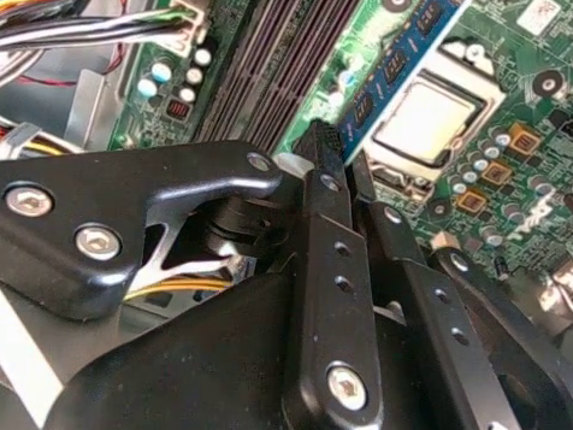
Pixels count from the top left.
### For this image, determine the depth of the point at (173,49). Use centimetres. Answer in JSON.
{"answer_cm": 16.3}

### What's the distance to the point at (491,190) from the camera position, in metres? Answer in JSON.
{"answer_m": 0.229}

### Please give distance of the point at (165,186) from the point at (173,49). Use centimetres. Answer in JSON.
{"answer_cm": 8.9}

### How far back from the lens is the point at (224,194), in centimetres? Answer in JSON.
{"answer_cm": 10.6}

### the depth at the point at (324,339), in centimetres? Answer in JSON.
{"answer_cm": 7.2}

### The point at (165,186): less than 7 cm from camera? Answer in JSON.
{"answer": false}

